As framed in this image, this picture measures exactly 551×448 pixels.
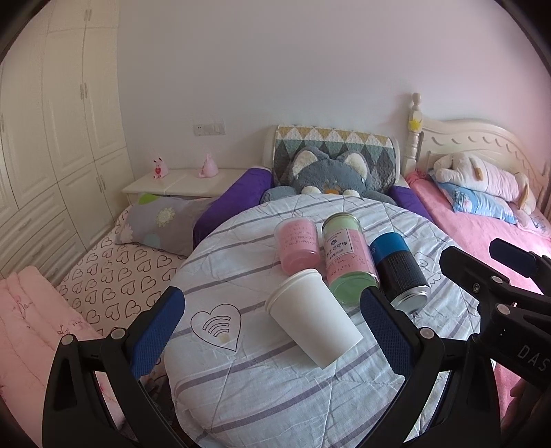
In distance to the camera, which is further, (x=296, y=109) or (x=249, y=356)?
(x=296, y=109)

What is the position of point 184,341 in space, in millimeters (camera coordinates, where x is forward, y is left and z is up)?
(206, 100, -133)

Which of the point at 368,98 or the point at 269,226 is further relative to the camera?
the point at 368,98

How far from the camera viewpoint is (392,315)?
0.074 m

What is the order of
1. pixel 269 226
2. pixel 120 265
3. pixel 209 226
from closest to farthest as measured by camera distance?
1. pixel 269 226
2. pixel 209 226
3. pixel 120 265

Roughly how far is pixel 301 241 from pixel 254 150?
1149 mm

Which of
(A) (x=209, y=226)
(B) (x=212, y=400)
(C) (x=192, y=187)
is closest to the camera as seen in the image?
(B) (x=212, y=400)

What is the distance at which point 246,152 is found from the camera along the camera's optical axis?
1321 mm

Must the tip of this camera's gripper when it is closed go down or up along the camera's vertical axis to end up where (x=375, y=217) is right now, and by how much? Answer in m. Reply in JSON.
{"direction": "up", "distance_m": 0.056}

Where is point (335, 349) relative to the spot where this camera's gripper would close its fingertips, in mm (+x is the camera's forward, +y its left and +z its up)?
(29, -58, -74)

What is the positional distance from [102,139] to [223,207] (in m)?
1.472

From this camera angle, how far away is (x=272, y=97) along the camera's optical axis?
1086 mm

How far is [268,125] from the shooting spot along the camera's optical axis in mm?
1190

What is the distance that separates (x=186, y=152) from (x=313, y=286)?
153.0 cm

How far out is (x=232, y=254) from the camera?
1.092ft

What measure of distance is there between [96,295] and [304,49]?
1686 mm

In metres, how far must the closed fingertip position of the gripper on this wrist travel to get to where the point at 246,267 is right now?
0.185

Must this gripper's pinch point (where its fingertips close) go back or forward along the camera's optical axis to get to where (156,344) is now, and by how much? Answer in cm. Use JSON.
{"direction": "back", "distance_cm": 5.9}

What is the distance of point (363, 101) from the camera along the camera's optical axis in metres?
0.960

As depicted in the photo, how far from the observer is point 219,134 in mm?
1296

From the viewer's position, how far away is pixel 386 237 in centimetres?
27.3

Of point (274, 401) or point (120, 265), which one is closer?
point (274, 401)

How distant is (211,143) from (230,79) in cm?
46.8

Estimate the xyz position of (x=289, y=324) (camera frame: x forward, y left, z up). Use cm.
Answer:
(19.0, -1.8, -9.5)

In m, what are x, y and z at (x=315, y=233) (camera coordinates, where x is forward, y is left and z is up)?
(0.305, -0.065, -0.009)

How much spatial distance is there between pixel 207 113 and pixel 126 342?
1.469m

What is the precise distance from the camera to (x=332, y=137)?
39.86 inches
